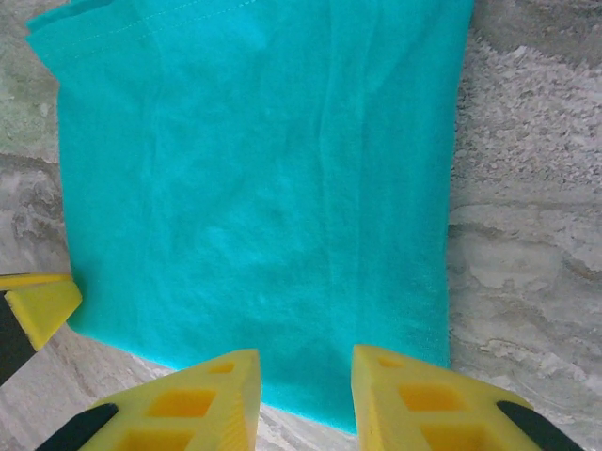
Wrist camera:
What distance separates the surface at (578, 153) from the surface at (421, 323)? Use centimetres.
6.8
The surface at (578, 153) and the surface at (214, 287): which one is nearer to the camera?
surface at (578, 153)
What's the distance to the surface at (194, 377) from the camera position? Use centimetres.
7.5
How far back from the lens is the surface at (250, 308)? Use centimetres.
15.7
